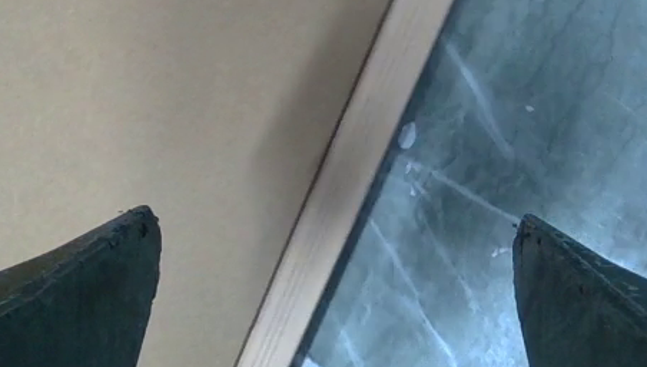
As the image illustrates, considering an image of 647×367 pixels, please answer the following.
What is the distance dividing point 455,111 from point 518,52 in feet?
0.085

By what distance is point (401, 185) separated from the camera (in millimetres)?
198

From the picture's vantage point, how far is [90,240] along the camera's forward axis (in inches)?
4.81

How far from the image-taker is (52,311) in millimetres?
100

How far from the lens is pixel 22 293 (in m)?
0.096

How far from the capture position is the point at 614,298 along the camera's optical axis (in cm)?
9.0

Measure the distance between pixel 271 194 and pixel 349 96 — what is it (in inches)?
1.60

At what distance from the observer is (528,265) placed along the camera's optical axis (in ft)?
0.433

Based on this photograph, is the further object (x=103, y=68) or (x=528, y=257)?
(x=103, y=68)

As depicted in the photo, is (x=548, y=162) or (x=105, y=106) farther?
(x=105, y=106)

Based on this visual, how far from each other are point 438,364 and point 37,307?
0.470 feet

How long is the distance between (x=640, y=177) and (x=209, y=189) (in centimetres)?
13.5

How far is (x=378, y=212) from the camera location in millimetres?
201

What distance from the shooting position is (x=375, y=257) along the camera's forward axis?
204mm

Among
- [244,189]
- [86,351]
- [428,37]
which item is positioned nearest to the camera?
[86,351]

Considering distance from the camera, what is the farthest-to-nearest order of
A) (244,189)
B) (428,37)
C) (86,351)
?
(244,189)
(428,37)
(86,351)

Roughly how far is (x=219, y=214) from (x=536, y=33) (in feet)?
0.377

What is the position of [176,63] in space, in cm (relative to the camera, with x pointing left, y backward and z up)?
(4.7, -19.9, 3.8)

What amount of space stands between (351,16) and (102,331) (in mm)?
115

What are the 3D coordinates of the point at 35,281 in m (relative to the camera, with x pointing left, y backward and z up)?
(0.045, -0.100, -0.015)

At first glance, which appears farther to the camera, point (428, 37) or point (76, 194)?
point (76, 194)

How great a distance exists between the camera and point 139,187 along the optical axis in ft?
0.689

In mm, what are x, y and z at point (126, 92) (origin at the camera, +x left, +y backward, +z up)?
(64, -204, 30)
